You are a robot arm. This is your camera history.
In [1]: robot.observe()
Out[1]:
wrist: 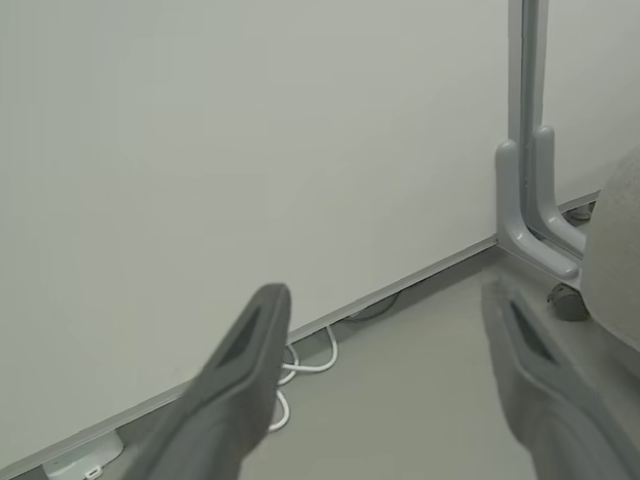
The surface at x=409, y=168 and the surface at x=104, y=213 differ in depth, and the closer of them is the surface at x=104, y=213.
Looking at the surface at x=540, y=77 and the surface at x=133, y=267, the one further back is the surface at x=540, y=77.
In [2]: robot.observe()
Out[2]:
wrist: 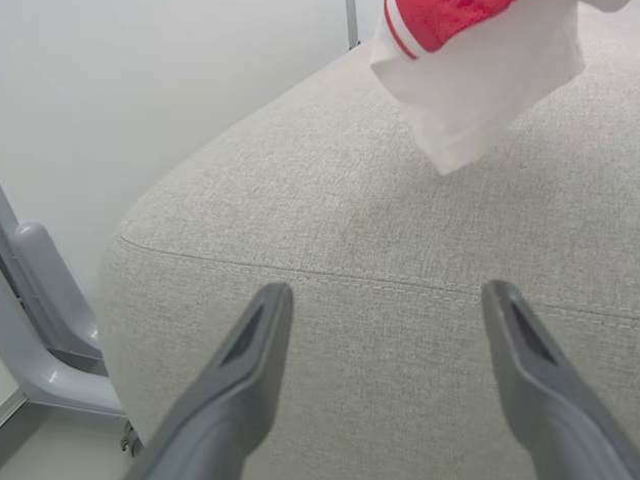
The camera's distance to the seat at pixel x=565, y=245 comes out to 10.1 in.
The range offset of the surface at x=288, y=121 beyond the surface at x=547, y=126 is 4.3 in.
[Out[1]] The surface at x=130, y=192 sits 22.7 in from the camera.
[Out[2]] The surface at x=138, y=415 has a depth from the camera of 16.3 in.
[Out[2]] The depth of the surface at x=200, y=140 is 35.4 in.
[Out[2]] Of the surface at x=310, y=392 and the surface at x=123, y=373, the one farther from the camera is the surface at x=123, y=373.
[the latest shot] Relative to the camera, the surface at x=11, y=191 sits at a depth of 24.2 in.
